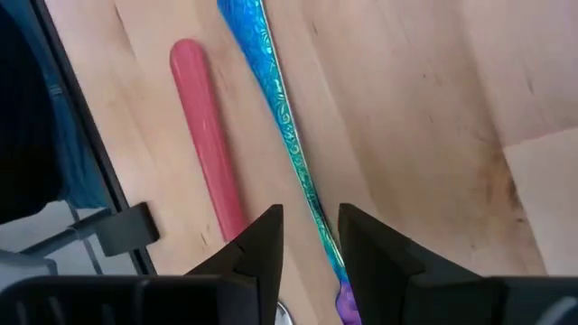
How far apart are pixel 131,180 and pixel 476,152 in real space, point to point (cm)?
~17.1 cm
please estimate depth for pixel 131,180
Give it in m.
~0.171 m
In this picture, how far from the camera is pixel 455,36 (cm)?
~8.8 cm
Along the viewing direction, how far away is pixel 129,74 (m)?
~0.154 m
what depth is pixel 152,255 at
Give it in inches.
~6.9 in
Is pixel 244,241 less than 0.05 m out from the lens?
no
